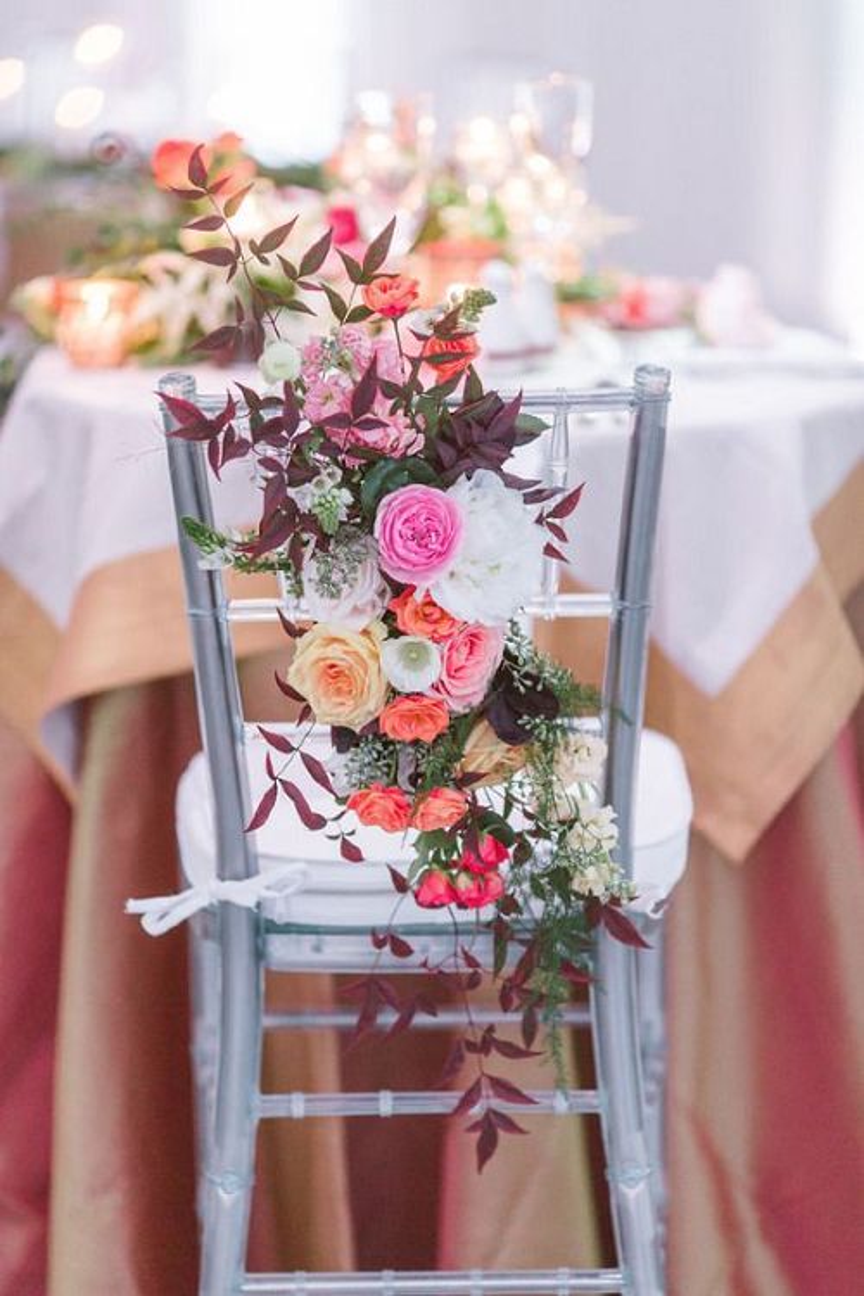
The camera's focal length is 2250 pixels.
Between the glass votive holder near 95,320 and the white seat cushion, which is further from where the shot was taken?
glass votive holder

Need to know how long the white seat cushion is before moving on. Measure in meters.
0.41

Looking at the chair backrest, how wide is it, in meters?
0.35

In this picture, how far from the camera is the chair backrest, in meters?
1.65

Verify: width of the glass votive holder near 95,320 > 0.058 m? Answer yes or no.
yes

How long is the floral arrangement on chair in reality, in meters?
0.69

